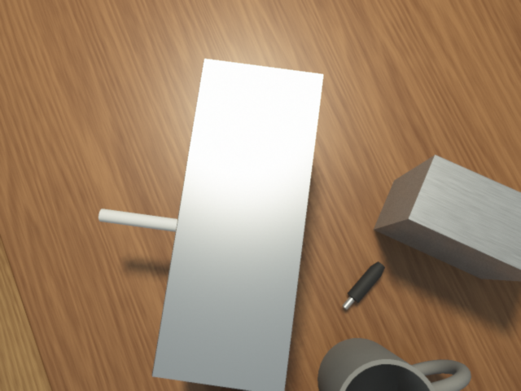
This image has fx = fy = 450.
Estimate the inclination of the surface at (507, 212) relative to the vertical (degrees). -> 90°.
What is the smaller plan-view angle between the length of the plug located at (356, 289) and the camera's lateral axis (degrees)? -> 48°.
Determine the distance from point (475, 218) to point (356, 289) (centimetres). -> 11.4 centimeters.
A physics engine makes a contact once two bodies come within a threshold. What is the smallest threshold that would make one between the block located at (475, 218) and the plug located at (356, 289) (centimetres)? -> 2.4 centimeters.
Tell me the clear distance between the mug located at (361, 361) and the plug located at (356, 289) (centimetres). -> 2.4 centimeters.
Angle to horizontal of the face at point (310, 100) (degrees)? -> 0°.
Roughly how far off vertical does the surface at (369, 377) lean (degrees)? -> 90°.
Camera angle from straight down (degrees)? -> 9°.
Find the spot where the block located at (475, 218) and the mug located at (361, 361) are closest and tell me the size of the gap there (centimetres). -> 7.0 centimeters.
